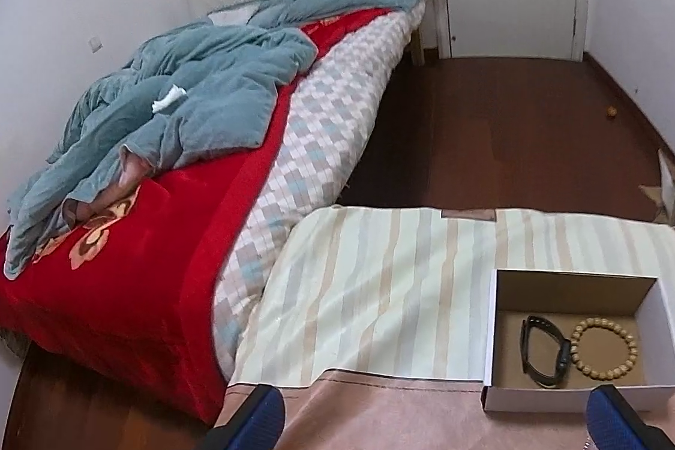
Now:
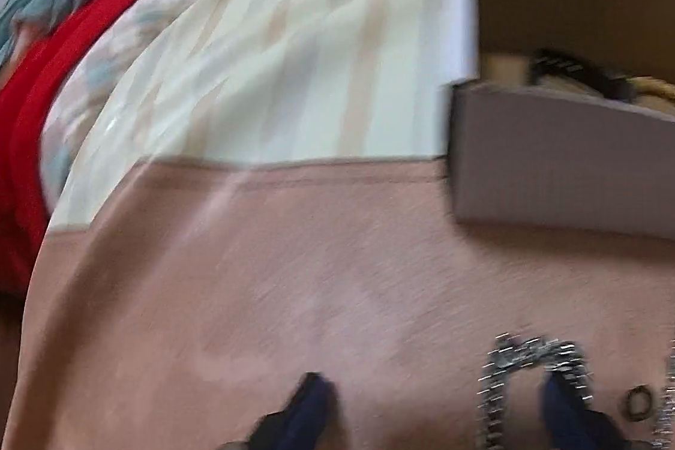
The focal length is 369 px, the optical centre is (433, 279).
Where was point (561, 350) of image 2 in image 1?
out of view
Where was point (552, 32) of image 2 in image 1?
[538, 302]
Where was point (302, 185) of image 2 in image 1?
[418, 391]
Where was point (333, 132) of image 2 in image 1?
[430, 364]
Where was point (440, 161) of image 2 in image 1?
[479, 382]
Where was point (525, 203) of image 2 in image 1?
[512, 407]
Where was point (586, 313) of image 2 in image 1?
[537, 448]
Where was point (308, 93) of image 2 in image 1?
[415, 339]
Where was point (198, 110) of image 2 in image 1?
[359, 343]
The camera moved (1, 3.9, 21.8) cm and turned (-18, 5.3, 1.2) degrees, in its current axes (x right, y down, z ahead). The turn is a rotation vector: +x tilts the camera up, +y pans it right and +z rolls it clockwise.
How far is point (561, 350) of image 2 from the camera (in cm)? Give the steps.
In image 1: out of view, so can't triangulate
Estimated depth ≈ 12.8 cm
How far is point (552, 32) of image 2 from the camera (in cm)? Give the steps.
In image 1: (538, 302)
Lens distortion: too large to triangulate
Estimated depth ≈ 16.2 cm
